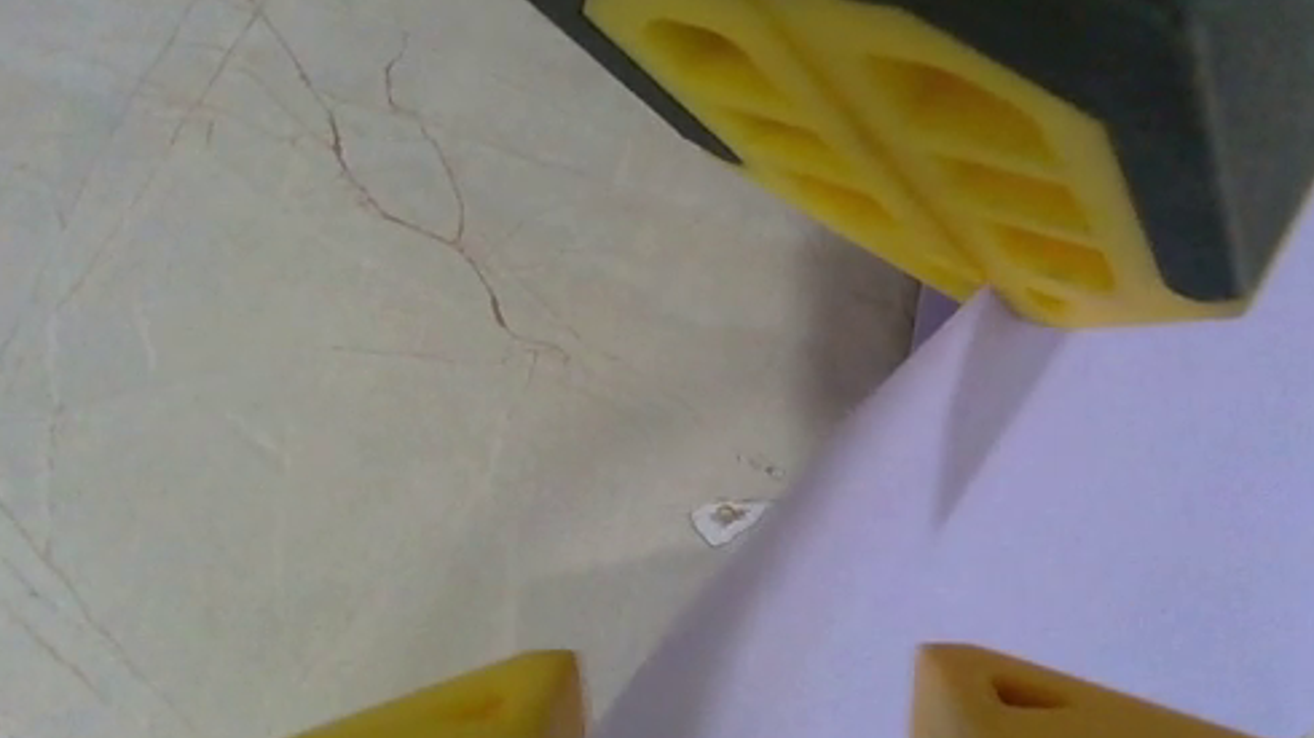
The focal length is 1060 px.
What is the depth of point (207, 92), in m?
0.125
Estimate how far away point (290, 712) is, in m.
0.116
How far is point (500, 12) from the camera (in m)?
0.138
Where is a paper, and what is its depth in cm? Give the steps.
Pixel: (1200, 519)
Edges: (946, 325), (1294, 737)
Size in the image = sqrt((1294 - 946)**2 + (737 - 325)**2) = 539 px
Actual size ~ 8.0 cm
Depth = focal length * actual size / size in the image = 1060 * 8.0 / 539 = 15.7 cm
